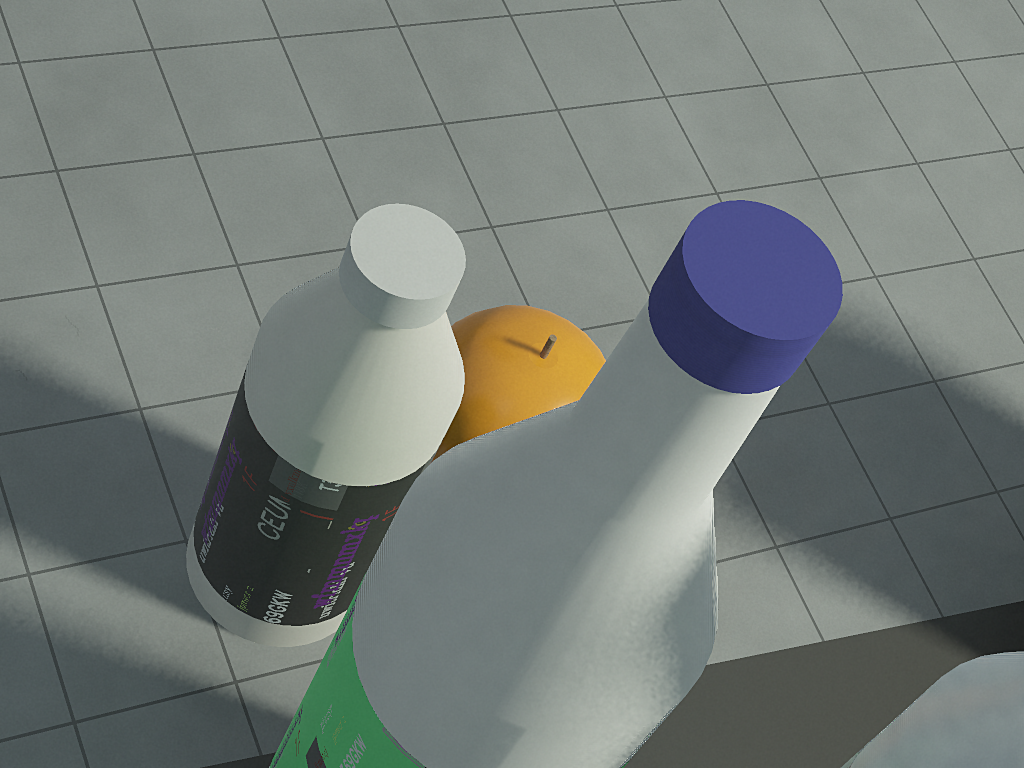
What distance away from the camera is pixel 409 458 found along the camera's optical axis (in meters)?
0.52

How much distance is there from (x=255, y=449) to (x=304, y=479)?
0.02 m

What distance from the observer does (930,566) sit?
2.296 ft

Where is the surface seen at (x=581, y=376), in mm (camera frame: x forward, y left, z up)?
(621, -22, 2)

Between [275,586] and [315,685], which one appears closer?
[315,685]

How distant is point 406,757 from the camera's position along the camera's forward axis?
43.5 cm

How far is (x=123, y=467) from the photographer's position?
62.5 centimetres

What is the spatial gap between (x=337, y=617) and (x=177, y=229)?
16.3 centimetres

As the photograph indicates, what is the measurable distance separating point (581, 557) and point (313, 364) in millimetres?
144

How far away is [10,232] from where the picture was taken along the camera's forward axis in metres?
0.66

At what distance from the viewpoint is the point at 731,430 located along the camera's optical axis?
355 millimetres

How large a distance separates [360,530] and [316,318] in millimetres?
75

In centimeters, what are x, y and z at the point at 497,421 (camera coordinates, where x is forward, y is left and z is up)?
(61.1, 0.5, -1.2)

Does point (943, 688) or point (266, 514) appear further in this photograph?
point (266, 514)

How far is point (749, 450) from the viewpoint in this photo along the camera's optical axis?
0.70 metres

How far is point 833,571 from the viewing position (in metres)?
0.69

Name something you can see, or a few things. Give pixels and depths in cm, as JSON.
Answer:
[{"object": "bottle", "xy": [330, 431], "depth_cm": 51.0}]

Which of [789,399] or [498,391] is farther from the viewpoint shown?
[789,399]
